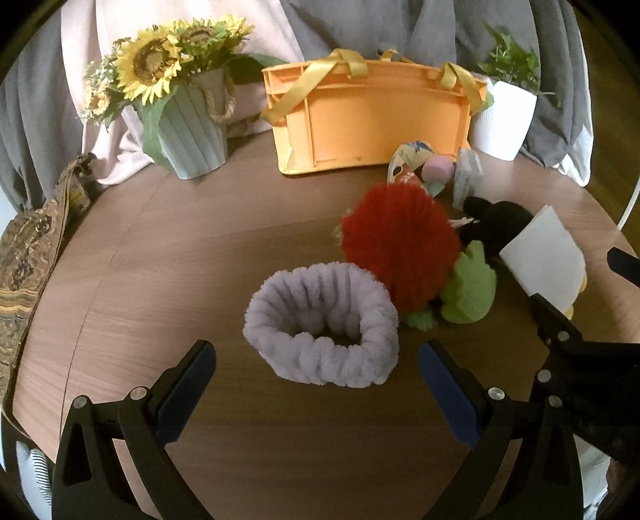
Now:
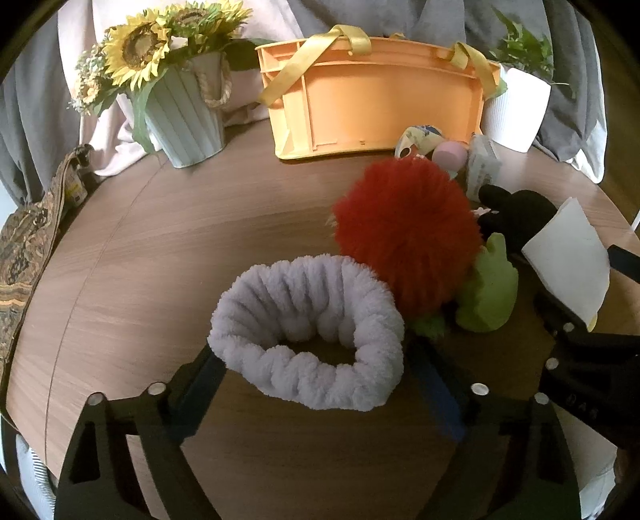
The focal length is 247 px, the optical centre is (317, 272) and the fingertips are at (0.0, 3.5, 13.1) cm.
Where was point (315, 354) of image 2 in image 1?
[331, 338]
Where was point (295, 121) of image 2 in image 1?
[297, 139]
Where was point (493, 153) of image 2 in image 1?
[477, 168]
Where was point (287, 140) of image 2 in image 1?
[290, 157]
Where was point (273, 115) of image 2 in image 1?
[277, 133]
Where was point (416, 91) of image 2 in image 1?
[408, 110]
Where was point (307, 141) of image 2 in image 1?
[309, 157]
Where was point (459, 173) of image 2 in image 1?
[447, 186]
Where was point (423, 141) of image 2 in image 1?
[413, 158]
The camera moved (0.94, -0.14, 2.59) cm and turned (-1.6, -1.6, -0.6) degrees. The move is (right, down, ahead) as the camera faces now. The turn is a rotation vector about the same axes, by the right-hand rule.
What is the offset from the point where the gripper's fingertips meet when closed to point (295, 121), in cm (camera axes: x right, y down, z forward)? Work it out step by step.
Same point in image 1: (297, 139)
Lens distortion: too large to triangulate
Estimated depth: about 22.1 cm
Right of the camera: about -2.3 cm
Down from the camera: about -15.7 cm
From the fingertips = (right, down, depth) - fingertips = (-2.3, -15.7, 22.1) - (0.0, 3.5, 13.1) = (-2.3, -19.2, 9.0) cm
Would closing now pinch that exact spot? no
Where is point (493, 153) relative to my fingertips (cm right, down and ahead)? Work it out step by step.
Same point in image 1: (477, 168)
Lens distortion: too large to triangulate
Estimated depth: about 16.3 cm
Right of the camera: about 16.1 cm
Down from the camera: about -10.9 cm
From the fingertips = (right, down, depth) - fingertips = (16.1, -10.9, 16.3) - (0.0, 3.5, 13.1) = (16.1, -14.4, 3.2) cm
Would closing now pinch that exact spot? no
